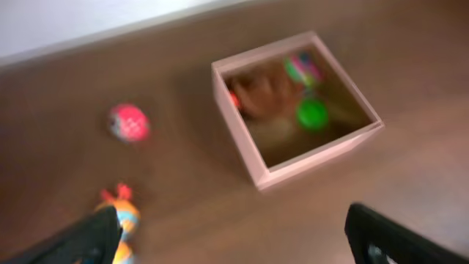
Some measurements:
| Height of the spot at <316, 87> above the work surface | 0.038 metres. |
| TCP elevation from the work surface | 0.302 metres. |
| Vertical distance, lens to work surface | 0.403 metres. |
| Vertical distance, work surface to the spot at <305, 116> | 0.016 metres. |
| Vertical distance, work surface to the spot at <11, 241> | 0.000 metres. |
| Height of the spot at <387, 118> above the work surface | 0.000 metres. |
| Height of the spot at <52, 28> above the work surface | 0.048 metres. |
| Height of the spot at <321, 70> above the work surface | 0.062 metres. |
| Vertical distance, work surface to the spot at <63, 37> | 0.023 metres. |
